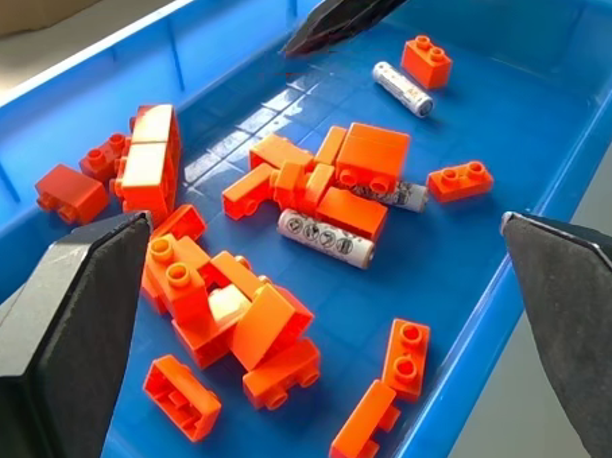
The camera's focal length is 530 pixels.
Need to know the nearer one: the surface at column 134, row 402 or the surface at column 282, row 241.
The surface at column 134, row 402, it seems.

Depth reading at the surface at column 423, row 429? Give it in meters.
The surface at column 423, row 429 sits about 0.141 m away.

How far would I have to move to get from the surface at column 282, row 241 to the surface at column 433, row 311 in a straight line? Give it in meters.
0.073 m or so.

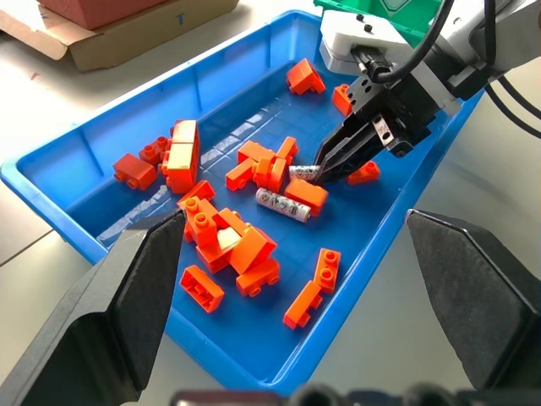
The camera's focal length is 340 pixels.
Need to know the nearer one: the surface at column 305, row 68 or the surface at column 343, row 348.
The surface at column 343, row 348, it seems.

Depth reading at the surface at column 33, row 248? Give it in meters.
The surface at column 33, row 248 sits about 0.235 m away.

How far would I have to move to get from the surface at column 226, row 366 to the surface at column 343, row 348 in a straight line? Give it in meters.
0.089 m or so.

